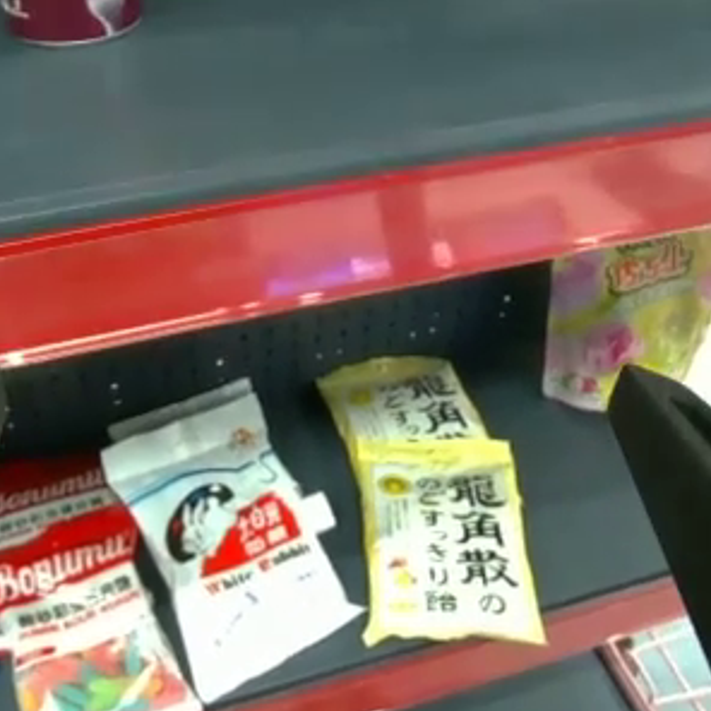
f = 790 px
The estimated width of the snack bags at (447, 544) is 12 centimeters.
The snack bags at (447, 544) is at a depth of 63 centimeters.
